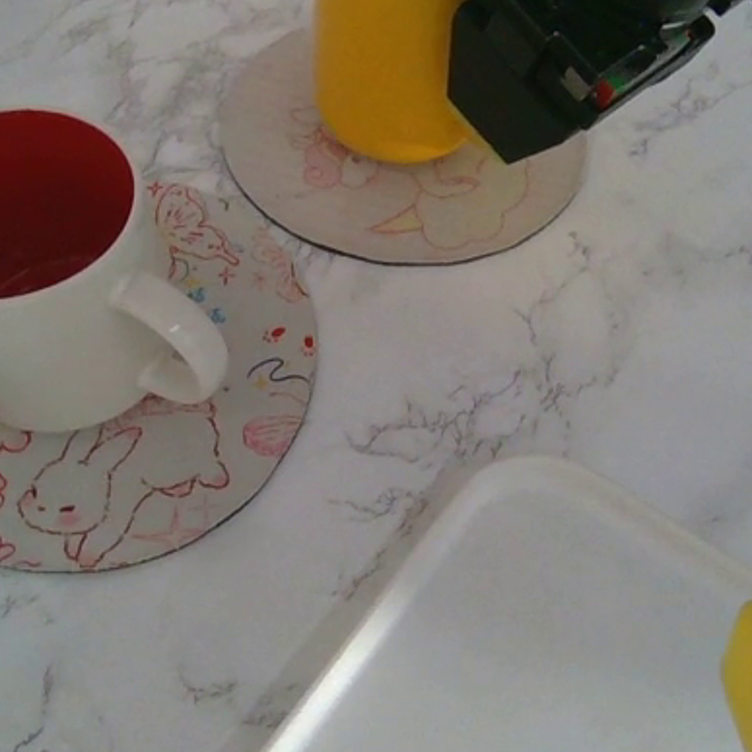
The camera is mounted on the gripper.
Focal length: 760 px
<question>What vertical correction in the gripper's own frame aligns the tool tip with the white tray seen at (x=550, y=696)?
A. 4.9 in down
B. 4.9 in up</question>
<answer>A</answer>
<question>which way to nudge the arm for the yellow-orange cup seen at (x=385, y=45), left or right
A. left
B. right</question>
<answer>B</answer>
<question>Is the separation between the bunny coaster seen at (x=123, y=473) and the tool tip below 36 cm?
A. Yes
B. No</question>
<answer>A</answer>
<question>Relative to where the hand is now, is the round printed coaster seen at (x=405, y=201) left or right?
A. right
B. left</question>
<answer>A</answer>
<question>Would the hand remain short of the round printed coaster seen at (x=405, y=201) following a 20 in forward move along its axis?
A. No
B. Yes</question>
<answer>A</answer>
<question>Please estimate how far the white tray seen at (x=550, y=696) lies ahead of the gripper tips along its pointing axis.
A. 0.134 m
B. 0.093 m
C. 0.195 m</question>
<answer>B</answer>
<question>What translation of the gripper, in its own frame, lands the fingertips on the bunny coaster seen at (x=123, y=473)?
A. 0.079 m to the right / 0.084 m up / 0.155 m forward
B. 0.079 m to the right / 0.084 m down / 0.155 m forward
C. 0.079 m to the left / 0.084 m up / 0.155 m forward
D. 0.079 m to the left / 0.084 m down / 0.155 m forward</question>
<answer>D</answer>
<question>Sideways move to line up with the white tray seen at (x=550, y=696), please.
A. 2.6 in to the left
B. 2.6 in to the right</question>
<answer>B</answer>
